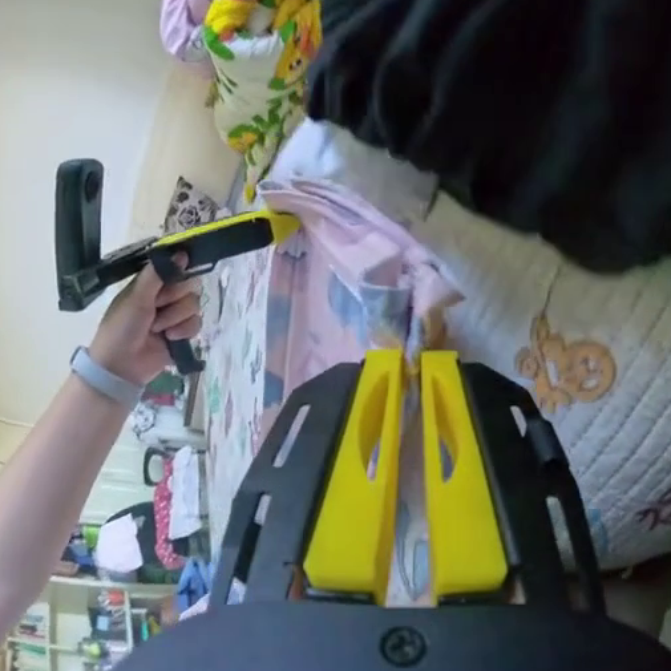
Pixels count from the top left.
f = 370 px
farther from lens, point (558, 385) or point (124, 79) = point (124, 79)
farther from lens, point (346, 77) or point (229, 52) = point (229, 52)
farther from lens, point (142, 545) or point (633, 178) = point (142, 545)
